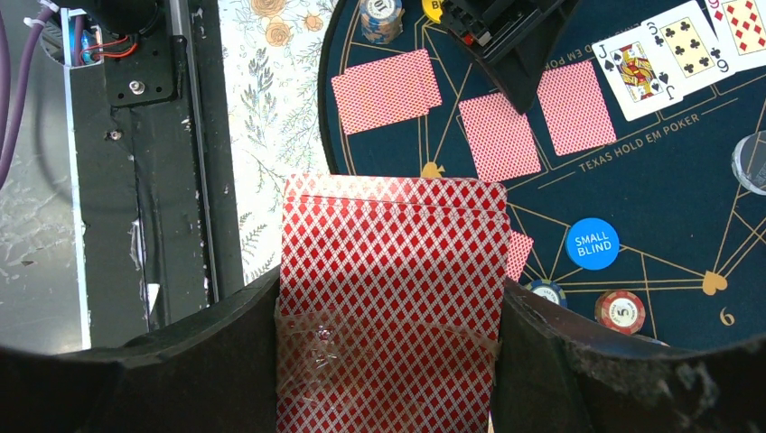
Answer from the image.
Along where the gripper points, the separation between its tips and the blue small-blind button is 14cm.
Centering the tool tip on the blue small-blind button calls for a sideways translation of 20cm right.
